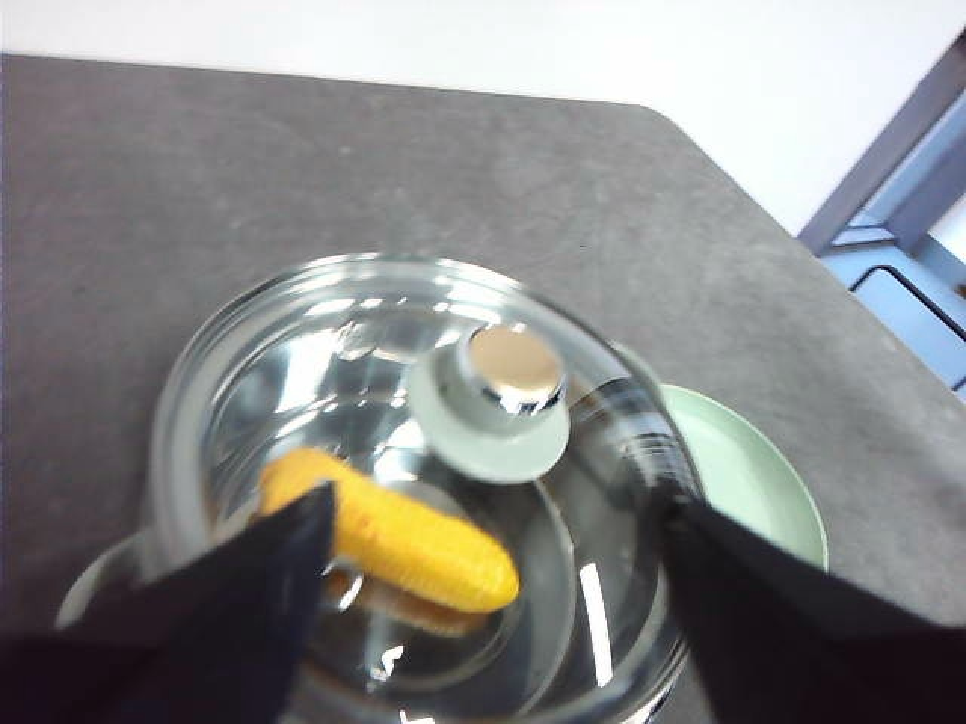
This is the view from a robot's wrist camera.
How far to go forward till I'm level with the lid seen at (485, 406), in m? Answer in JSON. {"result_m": 0.115}
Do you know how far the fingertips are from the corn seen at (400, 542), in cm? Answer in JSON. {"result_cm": 17.8}
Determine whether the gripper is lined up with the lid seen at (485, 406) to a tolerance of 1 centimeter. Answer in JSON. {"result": false}
